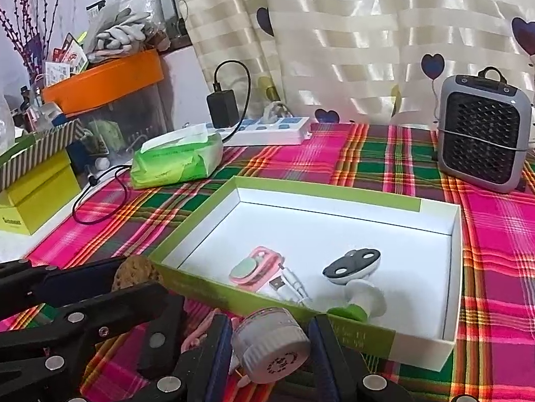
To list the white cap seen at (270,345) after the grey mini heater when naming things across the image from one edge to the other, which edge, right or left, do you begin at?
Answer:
right
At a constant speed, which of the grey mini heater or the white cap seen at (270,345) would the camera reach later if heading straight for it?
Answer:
the grey mini heater
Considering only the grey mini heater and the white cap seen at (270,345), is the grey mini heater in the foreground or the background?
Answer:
the background
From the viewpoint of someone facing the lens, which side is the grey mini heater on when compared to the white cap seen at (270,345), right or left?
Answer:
left
